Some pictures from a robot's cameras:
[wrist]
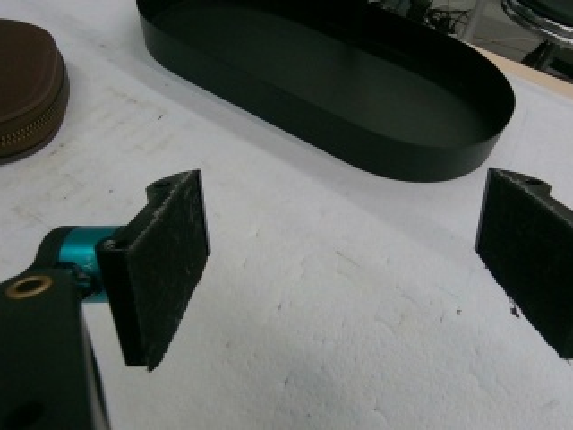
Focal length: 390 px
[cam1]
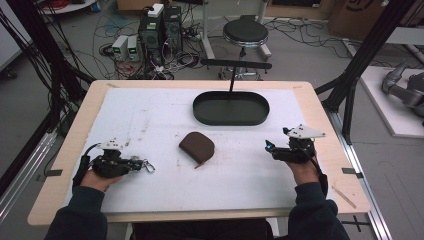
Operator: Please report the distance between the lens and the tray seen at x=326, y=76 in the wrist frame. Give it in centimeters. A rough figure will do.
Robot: The depth is 31 cm.
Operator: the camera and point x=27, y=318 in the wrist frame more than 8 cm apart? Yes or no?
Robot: no
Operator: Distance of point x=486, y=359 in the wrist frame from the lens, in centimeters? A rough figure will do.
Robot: Point x=486, y=359 in the wrist frame sits about 17 cm away.
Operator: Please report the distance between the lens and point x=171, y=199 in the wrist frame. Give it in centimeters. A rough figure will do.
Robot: That's 9 cm.
